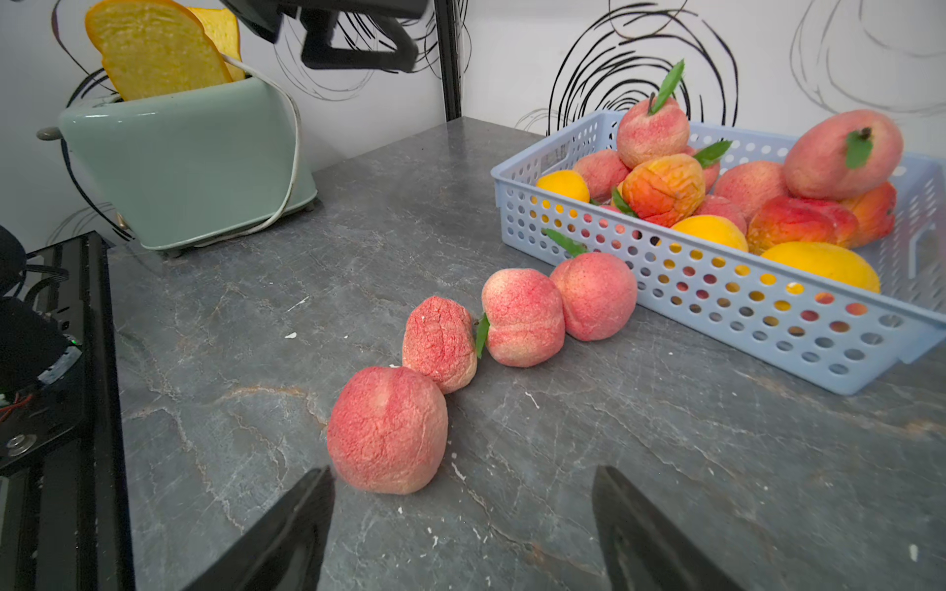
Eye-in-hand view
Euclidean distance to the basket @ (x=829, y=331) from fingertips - 10.6 inches
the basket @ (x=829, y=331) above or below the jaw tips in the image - above
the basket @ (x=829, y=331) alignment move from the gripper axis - 9.4 inches right, then 1.1 inches down
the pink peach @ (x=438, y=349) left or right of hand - left
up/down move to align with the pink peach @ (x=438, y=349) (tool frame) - 2.0 inches down
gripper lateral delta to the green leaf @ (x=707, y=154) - 10.6 inches right
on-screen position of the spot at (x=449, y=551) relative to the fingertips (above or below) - below
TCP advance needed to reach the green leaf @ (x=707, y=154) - 13.1 inches
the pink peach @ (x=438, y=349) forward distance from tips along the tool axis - 5.2 inches
